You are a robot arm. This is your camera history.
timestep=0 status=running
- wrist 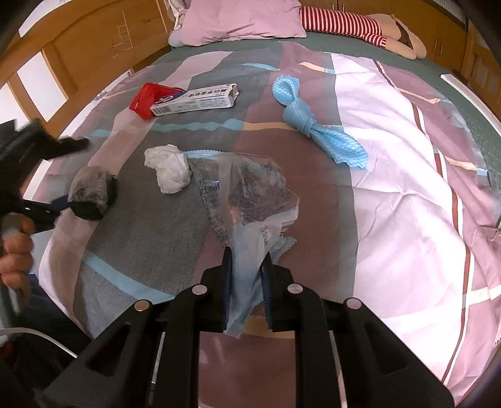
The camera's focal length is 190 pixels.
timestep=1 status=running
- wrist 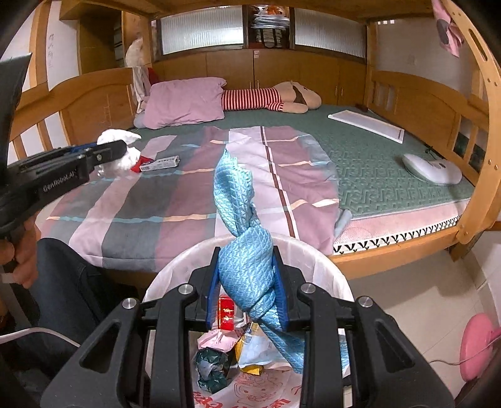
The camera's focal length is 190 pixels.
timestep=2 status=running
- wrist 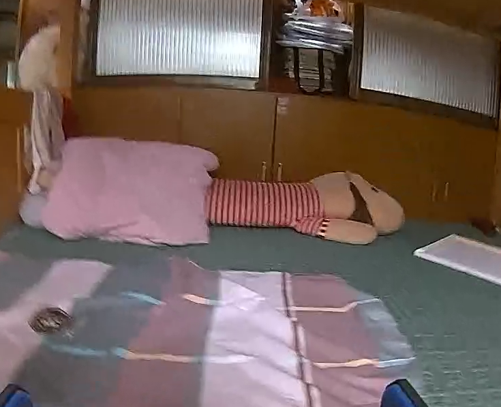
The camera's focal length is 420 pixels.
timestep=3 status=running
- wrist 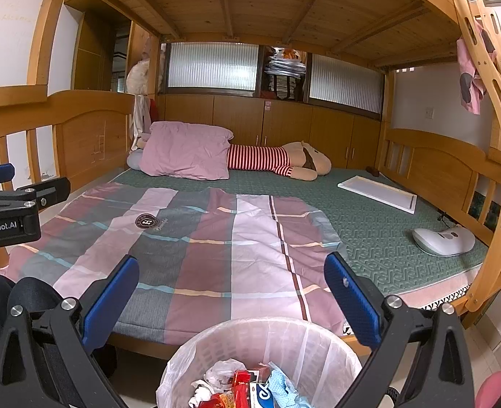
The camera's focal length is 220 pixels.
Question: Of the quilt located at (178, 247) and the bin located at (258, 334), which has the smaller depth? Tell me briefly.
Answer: Closer: the bin

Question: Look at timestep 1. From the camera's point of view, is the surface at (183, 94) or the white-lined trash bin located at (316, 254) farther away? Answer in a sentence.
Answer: The more distant is the surface at (183, 94).

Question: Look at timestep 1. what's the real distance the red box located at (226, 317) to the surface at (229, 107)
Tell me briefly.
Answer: approx 1195 mm

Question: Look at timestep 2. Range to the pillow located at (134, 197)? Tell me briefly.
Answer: 1199 mm from the camera.

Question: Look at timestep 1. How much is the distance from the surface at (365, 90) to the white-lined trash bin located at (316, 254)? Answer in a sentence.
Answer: They're about 1863 mm apart.

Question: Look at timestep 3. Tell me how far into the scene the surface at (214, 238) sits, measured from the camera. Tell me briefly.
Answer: Maybe 644 mm.

